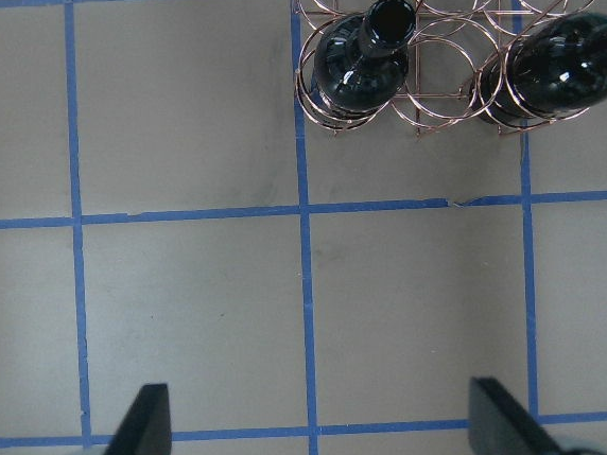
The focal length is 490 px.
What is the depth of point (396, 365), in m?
0.53
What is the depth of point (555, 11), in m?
0.52
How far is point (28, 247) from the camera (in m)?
0.53
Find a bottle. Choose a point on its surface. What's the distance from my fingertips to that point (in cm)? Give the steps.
Where the fingertips would meet: at (316, 391), depth ≈ 16.0 cm
Bottle: at (360, 71), depth ≈ 33.9 cm
Ahead = object depth − fingertip depth = 33.9 − 16.0 = 17.9 cm
Right of the fingertips ≈ 4.2 cm
Down from the fingertips ≈ -15.3 cm
Straight-line distance = √(ahead² + right² + down²) = √(17.9² + 4.2² + (-15.3)²) = 23.9 cm
